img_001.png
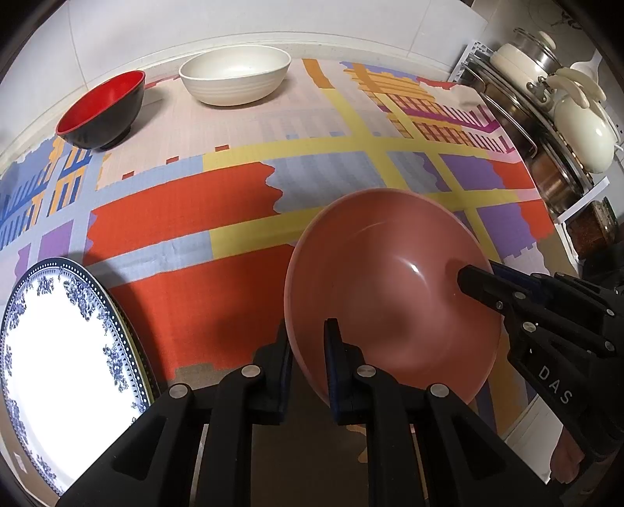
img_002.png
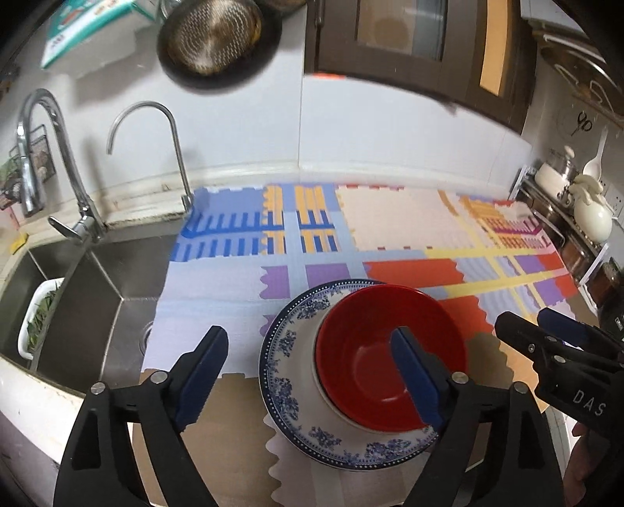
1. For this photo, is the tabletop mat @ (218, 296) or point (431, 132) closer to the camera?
It's the tabletop mat @ (218, 296).
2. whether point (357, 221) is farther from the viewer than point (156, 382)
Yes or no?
yes
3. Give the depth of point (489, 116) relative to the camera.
Maybe 45.4 centimeters.
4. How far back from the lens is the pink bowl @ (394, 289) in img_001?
Estimated at 15.0 centimeters.
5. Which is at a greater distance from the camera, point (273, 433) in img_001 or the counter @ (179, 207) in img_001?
The counter @ (179, 207) in img_001, it's more distant.
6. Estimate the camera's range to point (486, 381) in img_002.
The camera is 21.9 centimeters from point (486, 381) in img_002.
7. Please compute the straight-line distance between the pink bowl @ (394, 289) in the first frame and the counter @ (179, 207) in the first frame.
Around 17.0 centimeters, point to point.
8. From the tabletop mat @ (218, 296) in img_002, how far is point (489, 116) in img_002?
That's roughly 83.0 centimeters.
